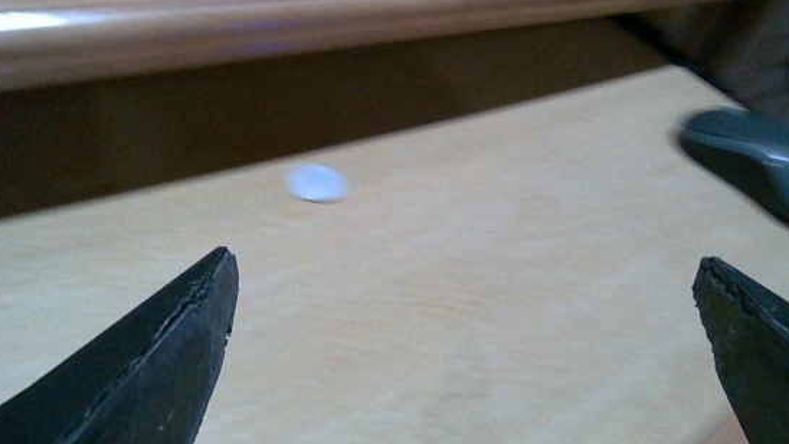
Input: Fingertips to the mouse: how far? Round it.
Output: around 31 cm
